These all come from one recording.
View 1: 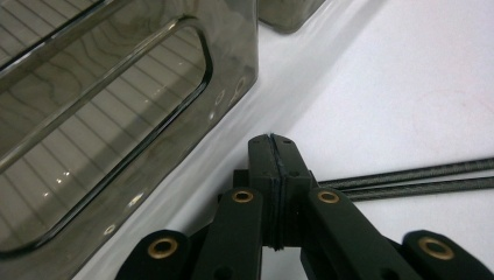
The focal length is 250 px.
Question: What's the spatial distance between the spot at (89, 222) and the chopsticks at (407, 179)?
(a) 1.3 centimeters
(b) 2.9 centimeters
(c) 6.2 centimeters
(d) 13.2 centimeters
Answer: d

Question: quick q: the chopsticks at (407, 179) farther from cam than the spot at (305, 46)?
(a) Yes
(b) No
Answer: b

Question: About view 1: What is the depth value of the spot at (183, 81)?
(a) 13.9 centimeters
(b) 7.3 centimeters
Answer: a

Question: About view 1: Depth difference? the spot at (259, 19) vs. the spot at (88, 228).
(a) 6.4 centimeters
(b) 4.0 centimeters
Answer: a

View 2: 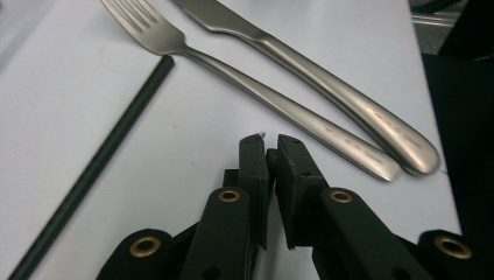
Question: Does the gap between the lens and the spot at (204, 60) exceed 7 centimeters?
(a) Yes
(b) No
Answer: a

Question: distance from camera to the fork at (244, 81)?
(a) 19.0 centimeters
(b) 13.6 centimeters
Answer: b

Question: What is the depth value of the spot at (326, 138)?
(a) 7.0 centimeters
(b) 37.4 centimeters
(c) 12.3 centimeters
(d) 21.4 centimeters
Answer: c

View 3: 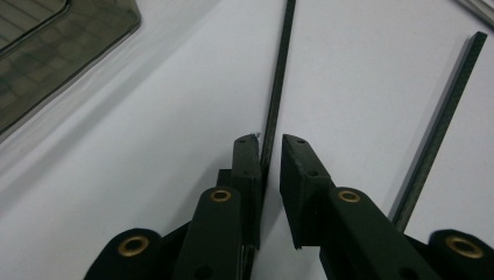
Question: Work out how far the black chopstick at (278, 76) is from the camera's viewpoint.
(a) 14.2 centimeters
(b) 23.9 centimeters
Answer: a

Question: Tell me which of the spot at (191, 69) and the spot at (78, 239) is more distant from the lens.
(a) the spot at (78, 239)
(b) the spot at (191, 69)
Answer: b

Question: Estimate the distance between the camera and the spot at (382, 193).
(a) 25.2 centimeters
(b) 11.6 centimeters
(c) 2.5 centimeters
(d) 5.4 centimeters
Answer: b

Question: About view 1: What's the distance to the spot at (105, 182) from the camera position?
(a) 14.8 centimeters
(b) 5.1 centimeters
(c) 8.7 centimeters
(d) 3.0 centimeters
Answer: c

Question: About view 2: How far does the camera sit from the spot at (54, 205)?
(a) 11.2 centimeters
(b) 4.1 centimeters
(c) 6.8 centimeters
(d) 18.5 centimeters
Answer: a

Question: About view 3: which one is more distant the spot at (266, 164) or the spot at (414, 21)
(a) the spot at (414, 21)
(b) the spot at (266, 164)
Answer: a

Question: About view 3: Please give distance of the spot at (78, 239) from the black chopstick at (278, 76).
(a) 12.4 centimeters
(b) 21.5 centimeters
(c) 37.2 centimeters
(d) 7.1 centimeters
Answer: a

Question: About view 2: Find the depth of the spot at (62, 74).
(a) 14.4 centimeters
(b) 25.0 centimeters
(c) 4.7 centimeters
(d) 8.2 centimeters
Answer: a

